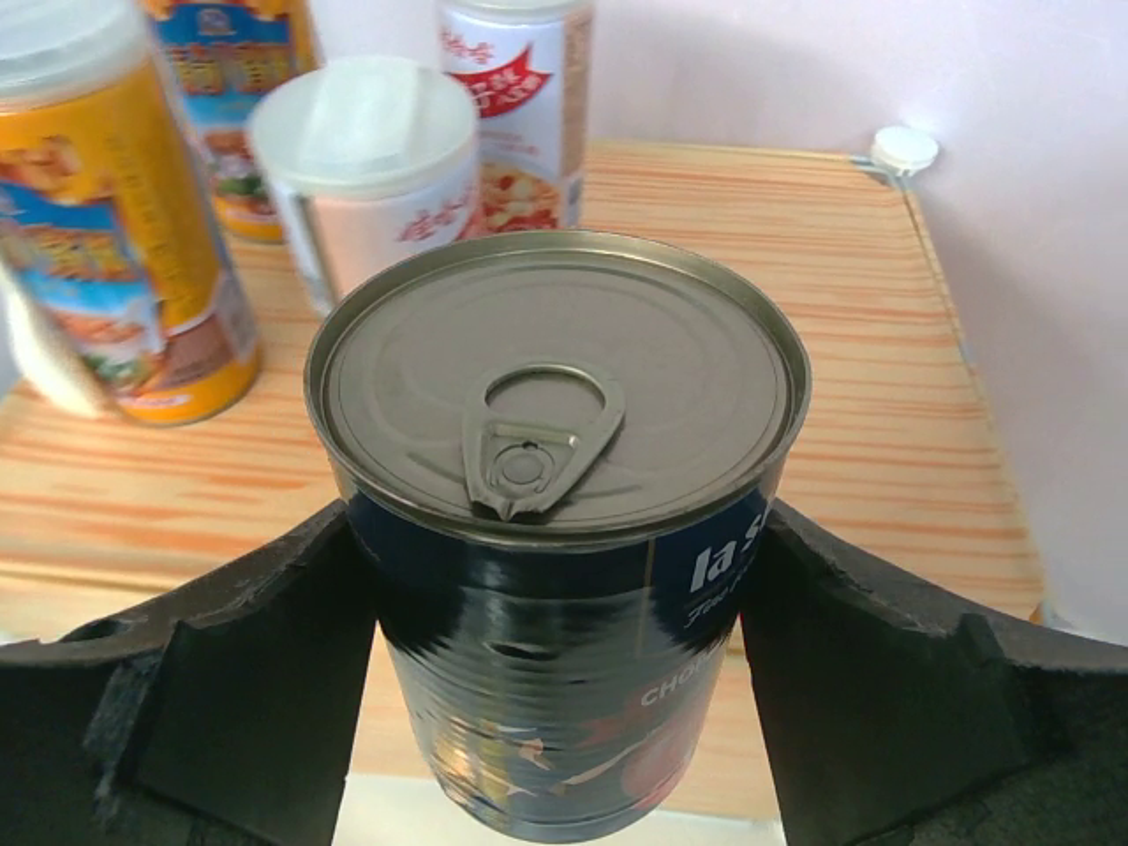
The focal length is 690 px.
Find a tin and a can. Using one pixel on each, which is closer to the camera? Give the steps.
Tin: at (557, 415), depth ≈ 9.3 cm
Can: at (111, 242), depth ≈ 20.9 cm
Depths: 9.3 < 20.9
Answer: tin
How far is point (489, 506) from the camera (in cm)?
8.1
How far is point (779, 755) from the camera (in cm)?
11.5
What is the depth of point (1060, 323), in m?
0.415
